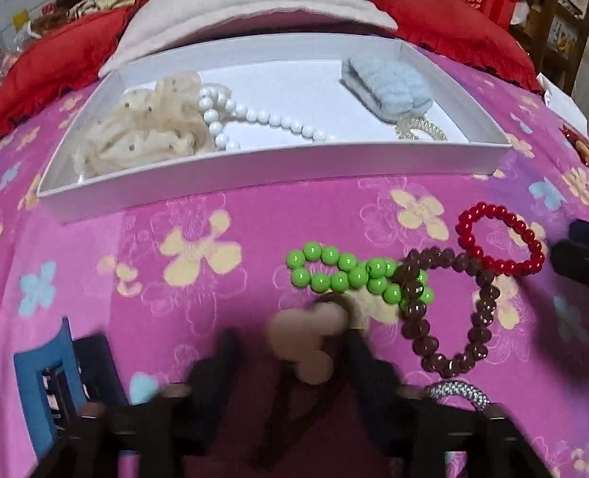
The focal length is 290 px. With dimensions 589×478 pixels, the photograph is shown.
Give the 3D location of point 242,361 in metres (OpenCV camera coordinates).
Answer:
(-0.023, 0.053, 0.118)

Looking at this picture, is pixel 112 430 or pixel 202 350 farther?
pixel 202 350

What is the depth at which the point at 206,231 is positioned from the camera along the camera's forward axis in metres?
0.156

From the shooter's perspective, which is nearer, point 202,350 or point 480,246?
point 202,350

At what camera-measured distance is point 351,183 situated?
7.01 inches

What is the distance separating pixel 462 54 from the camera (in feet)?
1.150

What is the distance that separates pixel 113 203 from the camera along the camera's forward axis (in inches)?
6.18

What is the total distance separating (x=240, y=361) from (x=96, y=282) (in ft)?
0.311

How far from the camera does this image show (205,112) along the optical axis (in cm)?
17.5

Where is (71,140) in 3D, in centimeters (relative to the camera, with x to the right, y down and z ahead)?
(-17.7, -8.5, 17.5)

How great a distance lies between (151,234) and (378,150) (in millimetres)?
139

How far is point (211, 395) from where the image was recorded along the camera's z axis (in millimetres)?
76

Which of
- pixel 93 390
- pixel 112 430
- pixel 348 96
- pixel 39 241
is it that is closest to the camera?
pixel 112 430

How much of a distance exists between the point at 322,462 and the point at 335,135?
0.201m

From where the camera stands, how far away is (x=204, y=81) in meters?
0.261

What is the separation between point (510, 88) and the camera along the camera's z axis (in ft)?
1.085

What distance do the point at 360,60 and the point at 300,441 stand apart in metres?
0.274

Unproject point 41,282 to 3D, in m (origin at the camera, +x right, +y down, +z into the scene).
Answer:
(-0.163, 0.023, 0.135)

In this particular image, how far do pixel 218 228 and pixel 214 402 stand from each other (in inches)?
3.93

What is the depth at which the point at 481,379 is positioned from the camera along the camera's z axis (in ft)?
0.363

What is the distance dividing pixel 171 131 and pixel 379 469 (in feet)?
0.722

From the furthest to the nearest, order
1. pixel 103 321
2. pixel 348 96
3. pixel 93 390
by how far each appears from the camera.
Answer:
pixel 348 96 → pixel 103 321 → pixel 93 390
